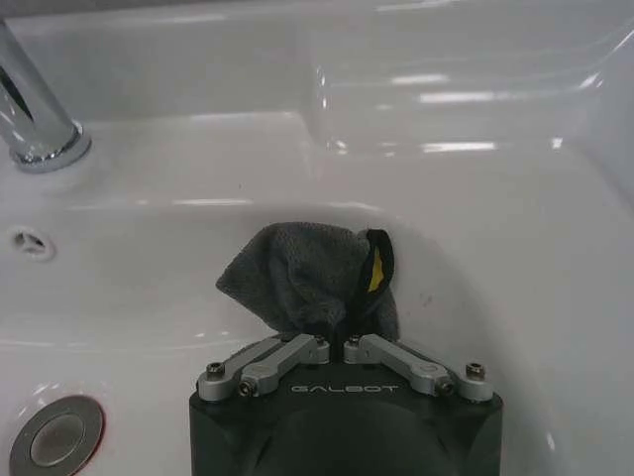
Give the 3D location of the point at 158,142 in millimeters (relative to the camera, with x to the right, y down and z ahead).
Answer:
(-111, -73, 281)

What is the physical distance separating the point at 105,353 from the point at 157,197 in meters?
0.135

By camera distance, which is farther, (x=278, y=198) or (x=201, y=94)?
(x=201, y=94)

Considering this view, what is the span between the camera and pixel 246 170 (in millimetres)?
254

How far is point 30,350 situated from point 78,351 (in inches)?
1.39

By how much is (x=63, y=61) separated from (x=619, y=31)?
0.355 meters

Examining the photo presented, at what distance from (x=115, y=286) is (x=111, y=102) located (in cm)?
13.3

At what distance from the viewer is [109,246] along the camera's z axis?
25.4 centimetres

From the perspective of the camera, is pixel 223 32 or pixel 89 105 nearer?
pixel 223 32

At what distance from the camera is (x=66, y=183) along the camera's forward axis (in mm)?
255

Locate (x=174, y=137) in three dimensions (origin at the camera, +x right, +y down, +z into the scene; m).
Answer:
(-0.100, -0.077, 0.283)

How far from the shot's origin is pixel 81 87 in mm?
272

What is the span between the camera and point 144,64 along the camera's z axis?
0.857ft

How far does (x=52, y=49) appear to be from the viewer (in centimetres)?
25.8

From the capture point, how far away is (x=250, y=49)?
0.829 feet

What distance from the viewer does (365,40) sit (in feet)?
0.809
